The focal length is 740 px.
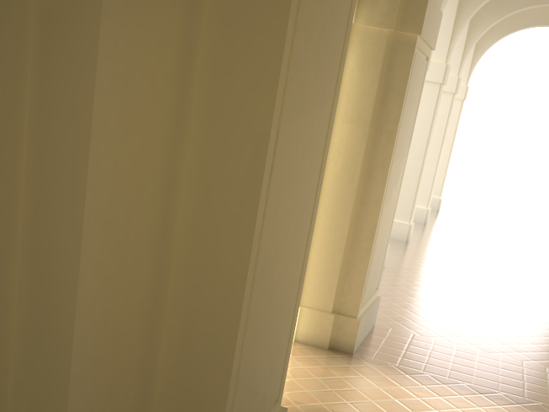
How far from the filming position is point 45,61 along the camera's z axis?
3.23 metres

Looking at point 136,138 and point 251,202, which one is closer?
point 136,138

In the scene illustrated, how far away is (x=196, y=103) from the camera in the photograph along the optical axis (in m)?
4.12

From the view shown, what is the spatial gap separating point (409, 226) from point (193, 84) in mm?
13765

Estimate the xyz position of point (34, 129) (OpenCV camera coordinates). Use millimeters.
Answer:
(-1012, -311, 3280)

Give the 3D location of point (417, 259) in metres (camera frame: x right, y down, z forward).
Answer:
(3.00, 1.11, 15.41)

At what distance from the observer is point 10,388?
11.3ft

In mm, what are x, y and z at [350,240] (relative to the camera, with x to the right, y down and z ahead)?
(871, 391, 8533)

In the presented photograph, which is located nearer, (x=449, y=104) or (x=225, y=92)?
(x=225, y=92)

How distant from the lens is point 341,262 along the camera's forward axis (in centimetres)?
850

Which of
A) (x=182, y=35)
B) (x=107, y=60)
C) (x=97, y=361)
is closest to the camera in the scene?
(x=107, y=60)

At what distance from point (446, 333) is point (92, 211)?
776 cm

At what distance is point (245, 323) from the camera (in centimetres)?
431

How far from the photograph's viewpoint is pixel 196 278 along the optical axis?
4.21 m

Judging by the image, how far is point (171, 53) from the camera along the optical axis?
12.4 ft

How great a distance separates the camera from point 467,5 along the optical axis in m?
16.6

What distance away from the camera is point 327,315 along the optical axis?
8.56m

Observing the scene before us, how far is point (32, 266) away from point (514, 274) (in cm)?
1386

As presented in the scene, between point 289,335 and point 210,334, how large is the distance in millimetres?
1346

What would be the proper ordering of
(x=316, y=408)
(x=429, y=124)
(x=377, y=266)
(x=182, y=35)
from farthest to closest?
(x=429, y=124) > (x=377, y=266) > (x=316, y=408) > (x=182, y=35)

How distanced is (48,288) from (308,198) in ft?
7.19

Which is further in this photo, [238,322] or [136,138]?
[238,322]

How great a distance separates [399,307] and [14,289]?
847cm
